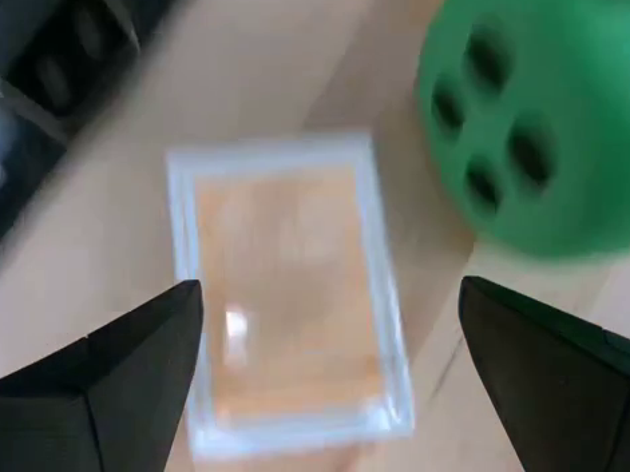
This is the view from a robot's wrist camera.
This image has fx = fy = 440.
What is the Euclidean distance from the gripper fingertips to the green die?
7.0 cm.
